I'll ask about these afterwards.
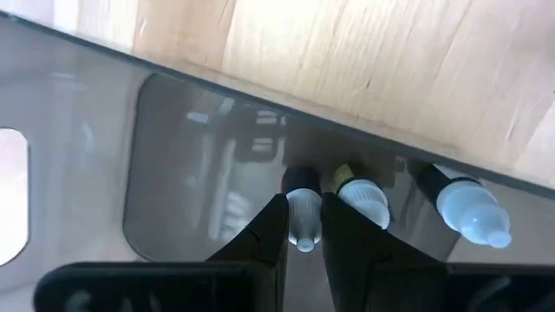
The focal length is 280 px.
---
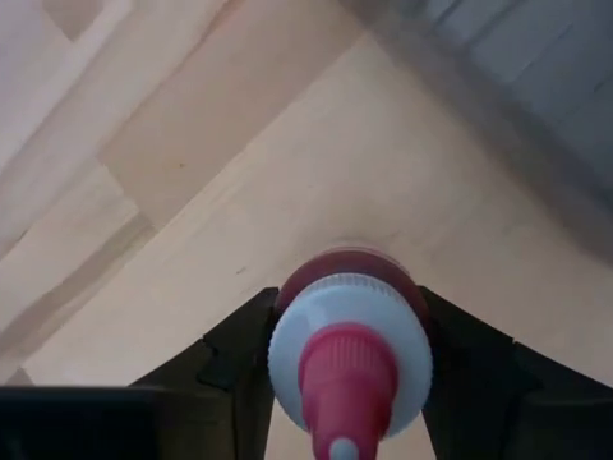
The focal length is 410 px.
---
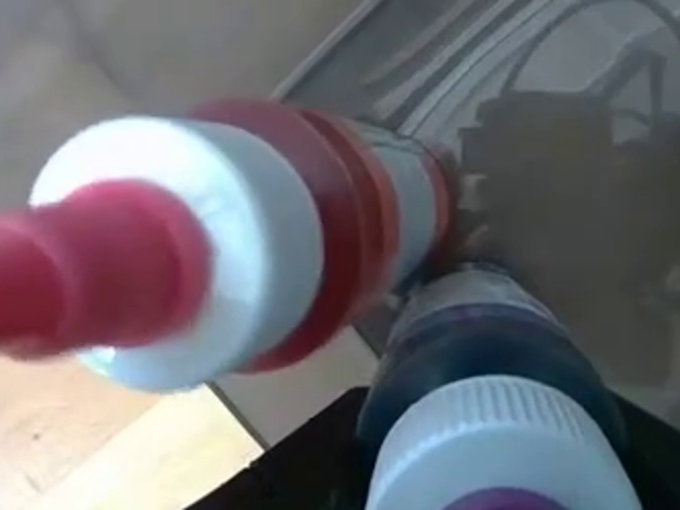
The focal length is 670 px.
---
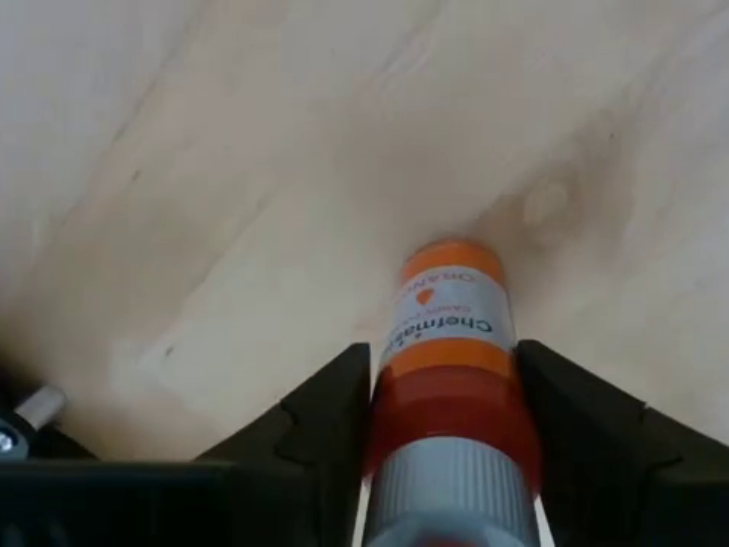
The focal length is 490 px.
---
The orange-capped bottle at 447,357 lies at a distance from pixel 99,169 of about 5 in.
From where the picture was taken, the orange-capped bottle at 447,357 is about 4 in away.
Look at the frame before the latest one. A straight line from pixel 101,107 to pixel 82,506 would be 4 in long.
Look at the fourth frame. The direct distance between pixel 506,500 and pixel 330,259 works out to 4 in.
